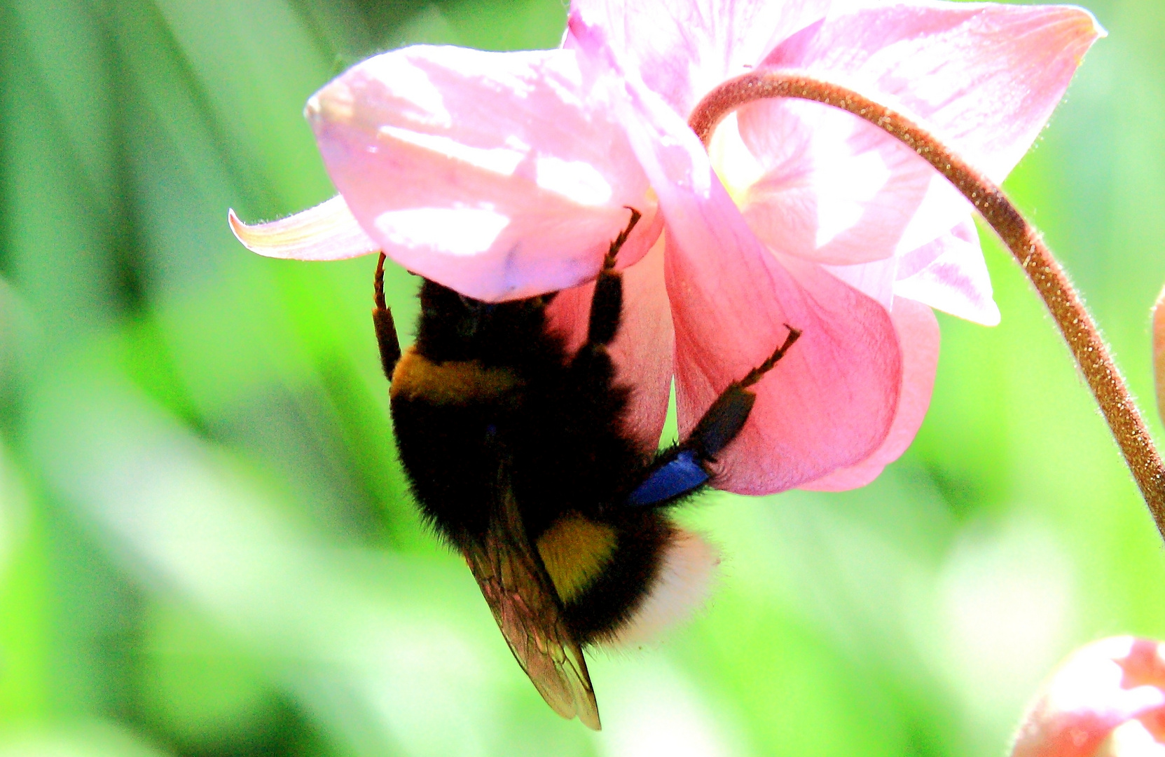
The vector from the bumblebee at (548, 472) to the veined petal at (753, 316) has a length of 1.3 cm.
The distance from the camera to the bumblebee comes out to 8.2 cm.
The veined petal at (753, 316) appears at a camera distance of 7.6 cm.
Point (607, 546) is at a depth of 8.4 cm.
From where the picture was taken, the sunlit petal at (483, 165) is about 7.0 cm away.
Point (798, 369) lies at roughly 7.8 cm from the camera.
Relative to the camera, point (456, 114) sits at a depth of 6.9 cm.
